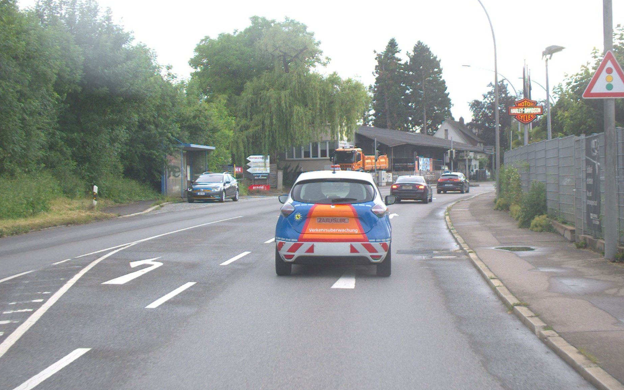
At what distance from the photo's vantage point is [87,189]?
4468 centimetres

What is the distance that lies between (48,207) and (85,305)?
22.9 metres

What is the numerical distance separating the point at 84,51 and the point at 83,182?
5240 millimetres

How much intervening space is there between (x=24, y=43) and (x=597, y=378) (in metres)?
29.8

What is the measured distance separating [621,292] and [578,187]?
10.9 metres

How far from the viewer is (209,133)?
212 feet

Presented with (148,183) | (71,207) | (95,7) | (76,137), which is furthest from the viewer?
(148,183)

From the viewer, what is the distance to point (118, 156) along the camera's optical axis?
163ft

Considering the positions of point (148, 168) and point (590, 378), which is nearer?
point (590, 378)

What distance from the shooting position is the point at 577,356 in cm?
929

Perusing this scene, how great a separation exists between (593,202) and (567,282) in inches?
292

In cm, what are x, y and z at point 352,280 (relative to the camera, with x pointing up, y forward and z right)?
(-120, 1626, 57)

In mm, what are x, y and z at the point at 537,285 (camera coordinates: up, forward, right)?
(-1152, 14802, 2891)

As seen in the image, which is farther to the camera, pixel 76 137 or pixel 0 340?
pixel 76 137

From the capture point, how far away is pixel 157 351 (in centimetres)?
975

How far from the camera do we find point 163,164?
59.9 meters

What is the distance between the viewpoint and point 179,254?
2067 centimetres

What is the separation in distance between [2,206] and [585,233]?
53.9 ft

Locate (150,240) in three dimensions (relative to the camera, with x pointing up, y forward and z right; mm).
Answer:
(-989, 25407, -3561)

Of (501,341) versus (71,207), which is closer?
(501,341)

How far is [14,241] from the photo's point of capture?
24.7 m

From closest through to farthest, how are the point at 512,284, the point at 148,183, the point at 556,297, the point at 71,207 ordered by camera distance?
the point at 556,297 < the point at 512,284 < the point at 71,207 < the point at 148,183

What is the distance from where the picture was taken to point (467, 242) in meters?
23.8
